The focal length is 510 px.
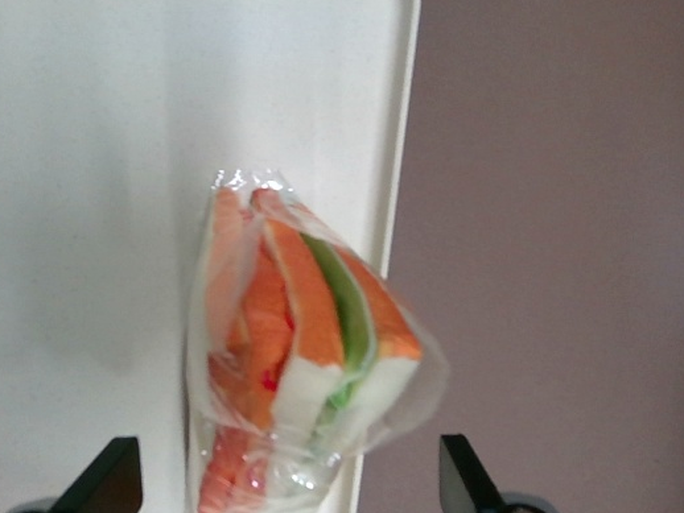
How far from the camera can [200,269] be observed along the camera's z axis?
19.9 centimetres

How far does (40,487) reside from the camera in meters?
0.194

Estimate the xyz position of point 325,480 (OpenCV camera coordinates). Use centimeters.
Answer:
(-0.5, 7.0, 15.5)

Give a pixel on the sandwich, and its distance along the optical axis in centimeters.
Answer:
(293, 384), 12.4 centimeters

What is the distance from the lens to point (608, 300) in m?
0.276

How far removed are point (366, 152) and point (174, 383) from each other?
5.16 inches

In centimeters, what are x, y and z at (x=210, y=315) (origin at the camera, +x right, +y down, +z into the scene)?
(-3.6, 1.6, 13.6)

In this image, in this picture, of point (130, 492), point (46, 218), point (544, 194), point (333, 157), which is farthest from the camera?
point (544, 194)

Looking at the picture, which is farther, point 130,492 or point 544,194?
point 544,194

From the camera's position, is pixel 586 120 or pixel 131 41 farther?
pixel 586 120

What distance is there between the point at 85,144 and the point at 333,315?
0.135 m

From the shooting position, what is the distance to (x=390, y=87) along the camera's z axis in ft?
0.772

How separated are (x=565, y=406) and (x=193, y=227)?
211mm

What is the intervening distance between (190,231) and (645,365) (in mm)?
254

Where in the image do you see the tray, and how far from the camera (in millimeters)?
(58, 145), 195 millimeters

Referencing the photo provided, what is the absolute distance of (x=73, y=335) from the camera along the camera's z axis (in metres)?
0.198

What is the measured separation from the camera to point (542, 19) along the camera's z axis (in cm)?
25.9

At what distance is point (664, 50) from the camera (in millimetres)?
283

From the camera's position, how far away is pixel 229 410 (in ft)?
0.442
